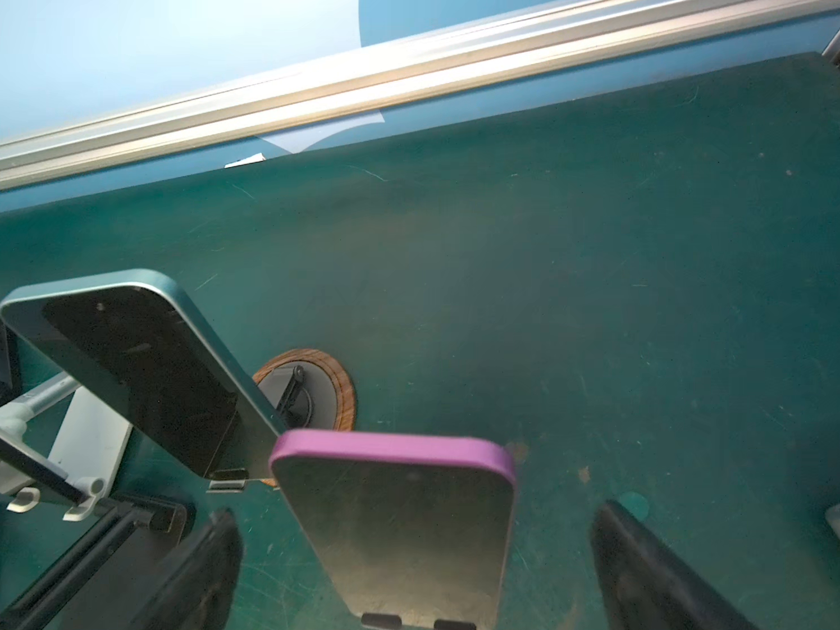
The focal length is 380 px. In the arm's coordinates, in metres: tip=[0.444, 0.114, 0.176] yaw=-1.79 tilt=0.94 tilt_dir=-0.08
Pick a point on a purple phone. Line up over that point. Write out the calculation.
Purple phone: at (400, 503)
Going straight down, the gripper lands at: (417, 524)
Error right in the image ≈ -0.004 m
Error up in the image ≈ 0.006 m
Image right, in the arm's axes = (cos(yaw), sin(yaw)) = (cos(-1.79), sin(-1.79)) = (-0.217, -0.976)
Image up, in the arm's axes = (-sin(yaw), cos(yaw)) = (0.976, -0.217)
Move = error right · image right + error up · image up = -0.004 · (-0.217, -0.976) + 0.006 · (0.976, -0.217) = (0.007, 0.003) m
Target = tip + move = (0.444, 0.114) + (0.007, 0.003) = (0.451, 0.117) m
Length of the move = √(0.007² + 0.003²) = 0.008 m
Lined up before the move (within 0.02 m)? 0.008 < 0.02, so yes
